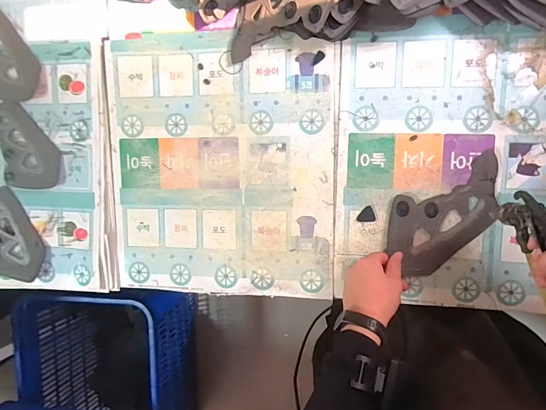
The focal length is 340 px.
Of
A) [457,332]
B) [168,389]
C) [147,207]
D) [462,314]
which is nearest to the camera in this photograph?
[457,332]

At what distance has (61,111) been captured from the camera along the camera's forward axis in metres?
0.67

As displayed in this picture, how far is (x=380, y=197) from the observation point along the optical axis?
0.53 metres

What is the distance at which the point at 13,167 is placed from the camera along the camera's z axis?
2.306 ft

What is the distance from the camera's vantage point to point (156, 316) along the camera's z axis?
115.6 cm

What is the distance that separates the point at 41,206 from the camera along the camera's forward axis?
2.296 ft

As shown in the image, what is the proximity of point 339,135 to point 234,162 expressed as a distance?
181mm

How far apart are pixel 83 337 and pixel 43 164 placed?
3.597ft

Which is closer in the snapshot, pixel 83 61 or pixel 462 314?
pixel 462 314

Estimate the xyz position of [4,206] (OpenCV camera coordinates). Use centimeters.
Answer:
(-52.3, 0.2, 72.3)

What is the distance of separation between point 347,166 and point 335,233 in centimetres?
11.1

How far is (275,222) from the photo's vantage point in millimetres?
575

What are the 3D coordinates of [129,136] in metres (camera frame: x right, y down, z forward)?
(-0.249, -0.121, 0.626)

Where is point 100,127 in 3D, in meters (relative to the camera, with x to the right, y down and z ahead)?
(-0.306, -0.140, 0.643)

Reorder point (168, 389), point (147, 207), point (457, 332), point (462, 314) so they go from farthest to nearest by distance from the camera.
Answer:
1. point (168, 389)
2. point (147, 207)
3. point (462, 314)
4. point (457, 332)

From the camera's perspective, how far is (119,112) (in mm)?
626

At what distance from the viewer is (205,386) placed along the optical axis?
1615 mm

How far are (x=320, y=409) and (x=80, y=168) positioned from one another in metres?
0.57

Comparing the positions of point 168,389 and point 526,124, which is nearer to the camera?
point 526,124

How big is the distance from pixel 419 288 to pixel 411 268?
0.03 m

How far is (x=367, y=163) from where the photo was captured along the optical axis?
20.90 inches

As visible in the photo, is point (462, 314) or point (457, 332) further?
point (462, 314)

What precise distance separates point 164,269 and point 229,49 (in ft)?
1.30
